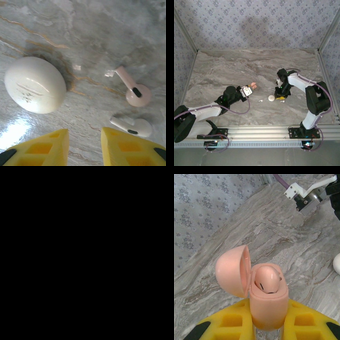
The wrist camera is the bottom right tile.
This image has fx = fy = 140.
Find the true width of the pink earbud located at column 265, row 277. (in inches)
About 0.5 inches.
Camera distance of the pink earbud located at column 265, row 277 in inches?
The depth is 2.6 inches.
